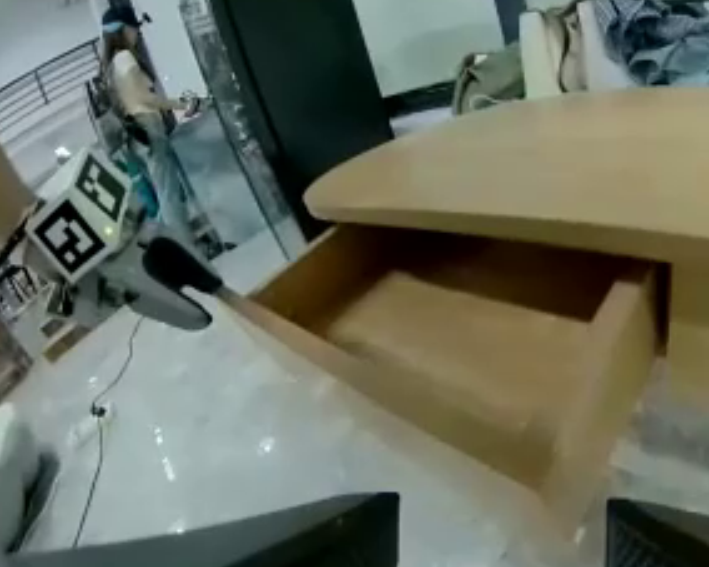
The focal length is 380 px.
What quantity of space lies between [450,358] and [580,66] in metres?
0.886

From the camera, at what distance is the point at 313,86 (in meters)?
1.023

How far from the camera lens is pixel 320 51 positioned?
1.002 metres

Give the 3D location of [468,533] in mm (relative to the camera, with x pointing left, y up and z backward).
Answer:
(-134, -349, -445)

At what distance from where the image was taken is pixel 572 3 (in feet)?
2.009

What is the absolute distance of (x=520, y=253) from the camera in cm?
34.0

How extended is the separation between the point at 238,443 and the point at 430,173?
79.4cm

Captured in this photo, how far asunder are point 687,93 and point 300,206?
95.3cm

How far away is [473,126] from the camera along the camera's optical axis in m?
0.479

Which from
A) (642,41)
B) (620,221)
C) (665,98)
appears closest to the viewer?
(620,221)

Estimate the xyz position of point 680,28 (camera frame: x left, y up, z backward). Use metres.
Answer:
(-0.631, 0.587, -0.521)

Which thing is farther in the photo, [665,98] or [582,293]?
[665,98]

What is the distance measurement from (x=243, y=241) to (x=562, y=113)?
2.313 meters

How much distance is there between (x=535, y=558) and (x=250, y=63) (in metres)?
1.172

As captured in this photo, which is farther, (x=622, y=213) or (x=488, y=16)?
(x=488, y=16)

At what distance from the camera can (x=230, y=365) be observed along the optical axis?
120.9cm

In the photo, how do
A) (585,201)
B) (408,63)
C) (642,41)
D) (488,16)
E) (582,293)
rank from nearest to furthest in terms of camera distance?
1. (585,201)
2. (582,293)
3. (642,41)
4. (488,16)
5. (408,63)

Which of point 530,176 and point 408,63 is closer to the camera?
point 530,176

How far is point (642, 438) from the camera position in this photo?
40.3 centimetres

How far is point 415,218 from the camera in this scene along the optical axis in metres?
0.254

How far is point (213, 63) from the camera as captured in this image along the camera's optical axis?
3.481 ft

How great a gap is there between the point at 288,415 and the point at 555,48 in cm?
109.2

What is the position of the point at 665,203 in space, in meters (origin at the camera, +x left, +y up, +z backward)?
(-0.139, 0.041, -0.132)
